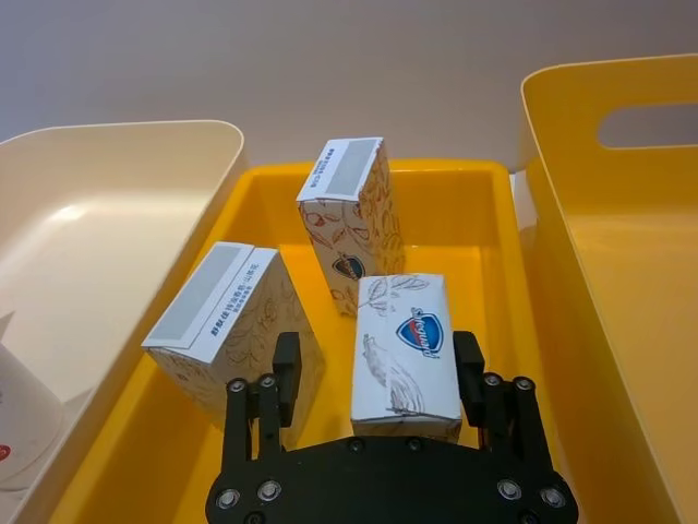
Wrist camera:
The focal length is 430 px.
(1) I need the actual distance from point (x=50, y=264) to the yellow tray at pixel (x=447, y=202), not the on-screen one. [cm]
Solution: Roughly 34 cm.
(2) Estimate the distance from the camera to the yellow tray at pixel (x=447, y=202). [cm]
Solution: Roughly 29 cm.
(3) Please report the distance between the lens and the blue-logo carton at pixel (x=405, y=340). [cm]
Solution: Roughly 15 cm.
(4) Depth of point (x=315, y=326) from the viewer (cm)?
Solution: Roughly 29 cm.
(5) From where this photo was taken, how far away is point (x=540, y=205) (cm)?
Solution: Roughly 20 cm.
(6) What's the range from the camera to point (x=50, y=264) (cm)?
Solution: Roughly 38 cm.
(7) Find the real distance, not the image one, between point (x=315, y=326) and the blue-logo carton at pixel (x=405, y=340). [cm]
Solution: Roughly 14 cm.
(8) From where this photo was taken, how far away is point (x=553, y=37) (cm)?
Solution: Roughly 30 cm.
